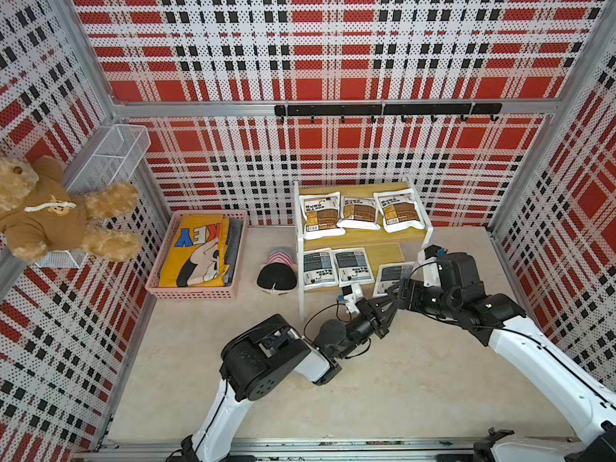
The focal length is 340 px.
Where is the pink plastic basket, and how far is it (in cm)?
(198, 256), 106.3 cm
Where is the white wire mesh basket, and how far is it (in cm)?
(116, 156), 79.3 cm
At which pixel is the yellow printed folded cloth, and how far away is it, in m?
(196, 255), 1.063 m
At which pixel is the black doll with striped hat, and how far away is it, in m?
(277, 277), 0.999 m
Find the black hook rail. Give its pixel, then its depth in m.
(401, 110), 0.928 m
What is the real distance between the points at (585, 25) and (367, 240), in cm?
71.7
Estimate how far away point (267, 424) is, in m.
0.828
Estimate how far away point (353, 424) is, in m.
0.822
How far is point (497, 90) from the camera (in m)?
0.907
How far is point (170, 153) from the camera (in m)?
1.045
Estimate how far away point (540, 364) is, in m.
0.477
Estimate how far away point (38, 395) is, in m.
0.681
